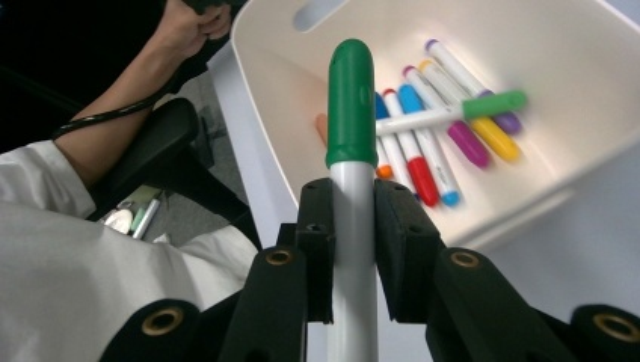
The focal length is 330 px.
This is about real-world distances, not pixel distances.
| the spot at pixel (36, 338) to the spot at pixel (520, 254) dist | 467mm. |
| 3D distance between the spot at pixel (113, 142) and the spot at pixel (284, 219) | 293mm. |
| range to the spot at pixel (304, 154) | 261mm. |
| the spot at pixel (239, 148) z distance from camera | 441mm. |
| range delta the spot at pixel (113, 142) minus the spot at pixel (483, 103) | 197mm. |
